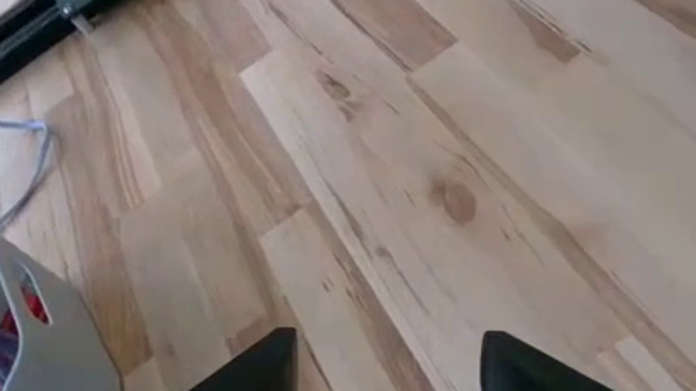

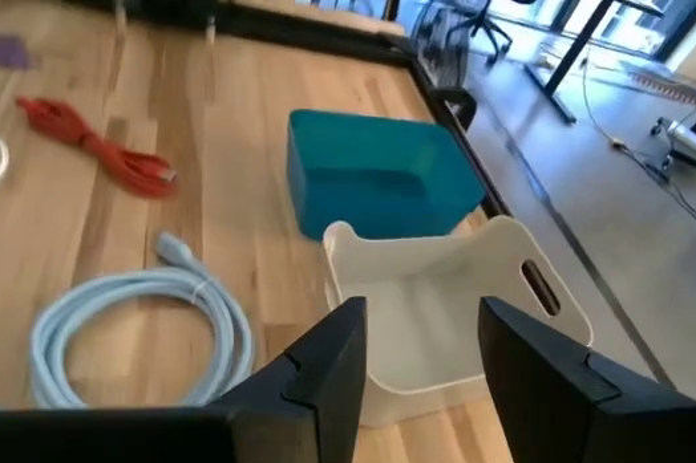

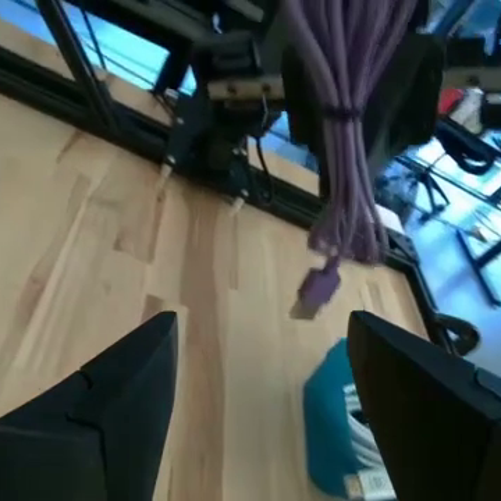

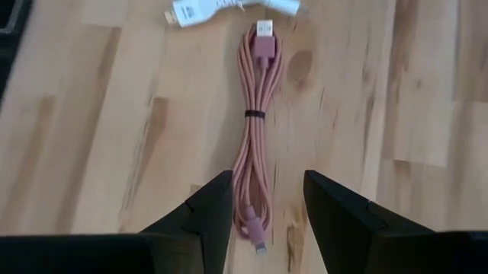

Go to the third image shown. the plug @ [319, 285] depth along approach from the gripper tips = 9 centimetres
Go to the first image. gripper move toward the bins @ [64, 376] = 16 centimetres to the left, 10 centimetres down, 16 centimetres forward
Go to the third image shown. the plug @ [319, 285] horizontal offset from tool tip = 3 centimetres to the right
